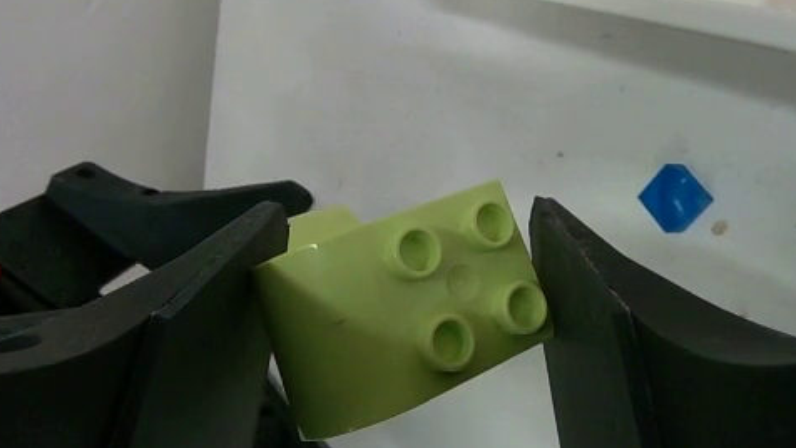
Prompt: Determine the length of the yellow-green lego at (393, 308). Report lengths in centimetres. Answer in JSON.
Response: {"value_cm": 5}

Prompt: Identify the one closer to the camera: the tiny blue lego at (673, 198) or the yellow-green lego at (393, 308). Answer in JSON.
Response: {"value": "yellow-green lego"}

Prompt: How wide should I open the fingers to get around the yellow-green lego at (393, 308)? Report lengths in centimetres. Answer in JSON.
Response: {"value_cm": 3}

